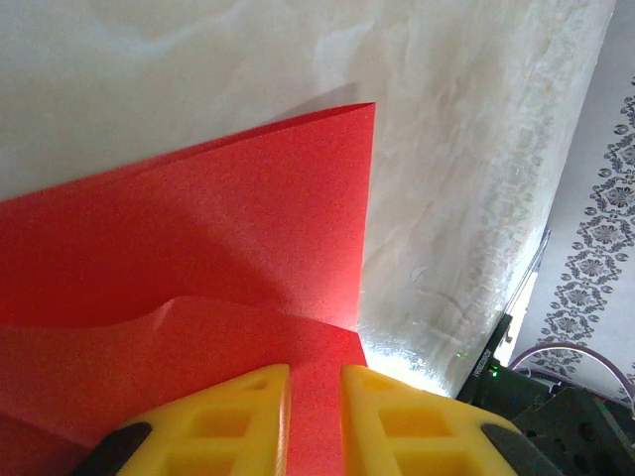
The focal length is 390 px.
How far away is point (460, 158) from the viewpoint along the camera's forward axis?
0.527ft

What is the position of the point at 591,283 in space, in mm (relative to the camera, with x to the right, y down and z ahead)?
(442, 66, 608)

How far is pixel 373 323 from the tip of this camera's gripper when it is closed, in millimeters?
52

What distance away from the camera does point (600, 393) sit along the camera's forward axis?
2.106 ft

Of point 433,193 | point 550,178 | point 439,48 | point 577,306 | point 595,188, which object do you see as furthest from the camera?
point 577,306

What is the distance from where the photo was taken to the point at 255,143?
0.221 feet

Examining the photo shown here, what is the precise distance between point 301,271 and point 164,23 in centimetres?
5.5

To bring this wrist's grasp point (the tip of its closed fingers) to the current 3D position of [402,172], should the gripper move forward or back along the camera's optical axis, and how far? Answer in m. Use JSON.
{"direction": "forward", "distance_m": 0.027}

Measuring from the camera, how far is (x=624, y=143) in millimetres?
504

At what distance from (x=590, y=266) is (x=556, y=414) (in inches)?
21.60

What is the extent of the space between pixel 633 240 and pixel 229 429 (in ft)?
2.213

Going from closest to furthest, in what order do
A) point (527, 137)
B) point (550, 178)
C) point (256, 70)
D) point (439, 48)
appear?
point (256, 70) < point (439, 48) < point (527, 137) < point (550, 178)

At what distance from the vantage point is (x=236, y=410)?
7.0 cm

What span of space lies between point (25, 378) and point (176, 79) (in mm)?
44

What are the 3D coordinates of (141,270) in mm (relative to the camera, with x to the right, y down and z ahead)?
(-25, 4, 58)

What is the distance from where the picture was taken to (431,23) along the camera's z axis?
10.6cm

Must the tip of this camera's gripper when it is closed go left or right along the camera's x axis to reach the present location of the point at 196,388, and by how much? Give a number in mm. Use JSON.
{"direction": "left", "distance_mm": 22}

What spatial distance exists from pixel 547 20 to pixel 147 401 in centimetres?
25.1

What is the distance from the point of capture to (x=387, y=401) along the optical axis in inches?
2.81

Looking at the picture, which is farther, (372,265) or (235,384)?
(372,265)

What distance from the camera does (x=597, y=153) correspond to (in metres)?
0.524

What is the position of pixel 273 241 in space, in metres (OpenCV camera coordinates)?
(-0.008, 0.000, 0.078)

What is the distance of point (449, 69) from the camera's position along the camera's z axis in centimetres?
12.5

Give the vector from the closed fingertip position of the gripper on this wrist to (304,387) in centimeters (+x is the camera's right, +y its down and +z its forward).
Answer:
(-0.3, 0.3, 0.5)

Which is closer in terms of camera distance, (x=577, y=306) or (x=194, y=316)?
(x=194, y=316)

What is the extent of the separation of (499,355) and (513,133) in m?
0.336

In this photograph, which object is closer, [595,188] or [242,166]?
[242,166]
